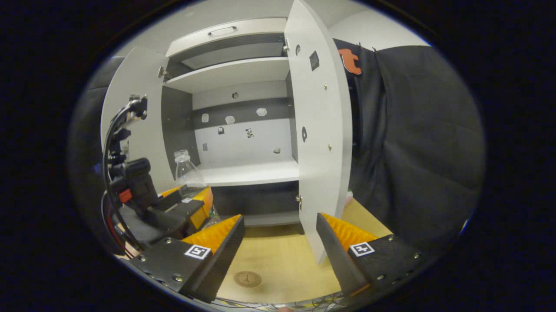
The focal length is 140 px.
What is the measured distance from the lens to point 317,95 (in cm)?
20.0

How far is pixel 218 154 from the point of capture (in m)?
0.656

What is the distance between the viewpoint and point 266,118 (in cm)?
64.3

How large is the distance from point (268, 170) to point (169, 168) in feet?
1.221

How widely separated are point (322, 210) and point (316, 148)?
13.4 cm

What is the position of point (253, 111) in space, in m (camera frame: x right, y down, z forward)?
(-0.123, -0.263, 0.627)

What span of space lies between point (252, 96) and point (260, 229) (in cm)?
73.6

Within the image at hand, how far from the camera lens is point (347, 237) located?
85mm

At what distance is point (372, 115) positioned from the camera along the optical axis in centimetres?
71.2

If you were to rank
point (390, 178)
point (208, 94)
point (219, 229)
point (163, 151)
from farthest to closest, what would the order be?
point (390, 178) → point (208, 94) → point (163, 151) → point (219, 229)

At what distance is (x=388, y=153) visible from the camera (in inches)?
29.75

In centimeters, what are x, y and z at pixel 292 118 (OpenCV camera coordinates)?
(5.8, -18.7, 53.3)

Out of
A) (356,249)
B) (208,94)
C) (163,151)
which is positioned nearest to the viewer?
(356,249)

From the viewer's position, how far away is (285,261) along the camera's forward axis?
15.25 inches

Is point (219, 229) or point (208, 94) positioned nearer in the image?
point (219, 229)

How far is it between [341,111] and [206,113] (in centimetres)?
66.4

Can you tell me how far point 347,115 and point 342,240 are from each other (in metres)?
0.146

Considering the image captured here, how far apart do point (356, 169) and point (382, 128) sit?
1.253 feet

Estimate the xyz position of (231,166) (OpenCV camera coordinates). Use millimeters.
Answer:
(-204, 34, 581)

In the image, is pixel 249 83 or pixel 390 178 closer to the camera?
pixel 249 83

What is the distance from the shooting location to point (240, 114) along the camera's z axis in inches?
24.54

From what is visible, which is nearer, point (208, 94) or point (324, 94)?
point (324, 94)

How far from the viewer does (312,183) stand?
29.3cm
